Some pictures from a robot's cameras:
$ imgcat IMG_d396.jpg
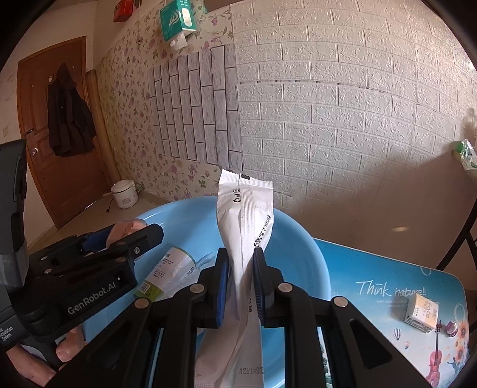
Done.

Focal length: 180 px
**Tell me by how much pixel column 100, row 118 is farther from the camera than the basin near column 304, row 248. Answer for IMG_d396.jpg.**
Pixel column 100, row 118 sits 118.2cm further back.

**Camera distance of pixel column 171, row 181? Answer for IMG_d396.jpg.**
It's about 121.8cm away.

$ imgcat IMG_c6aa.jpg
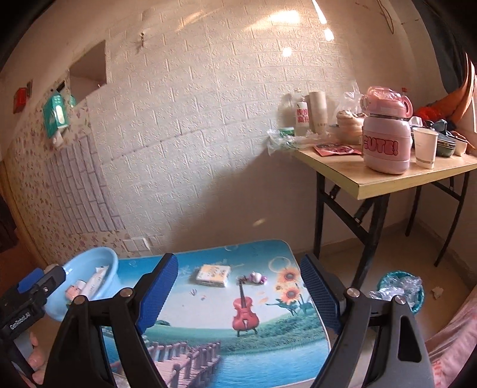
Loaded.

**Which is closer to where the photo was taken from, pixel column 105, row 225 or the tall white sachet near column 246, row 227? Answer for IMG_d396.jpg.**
The nearer one is the tall white sachet near column 246, row 227.

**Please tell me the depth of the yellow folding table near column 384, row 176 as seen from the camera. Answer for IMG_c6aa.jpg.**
About 24.3cm.

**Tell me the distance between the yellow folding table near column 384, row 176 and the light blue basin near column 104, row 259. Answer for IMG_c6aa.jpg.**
65.2cm or so.

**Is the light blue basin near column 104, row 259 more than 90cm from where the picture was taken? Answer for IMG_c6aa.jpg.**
no

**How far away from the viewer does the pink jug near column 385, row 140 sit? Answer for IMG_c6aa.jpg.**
About 21.7cm from the camera.

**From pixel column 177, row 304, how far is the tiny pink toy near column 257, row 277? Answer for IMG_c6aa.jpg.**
My estimate is 17.2cm.

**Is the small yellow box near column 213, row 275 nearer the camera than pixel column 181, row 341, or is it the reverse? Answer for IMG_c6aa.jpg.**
Pixel column 181, row 341, by the look of it.

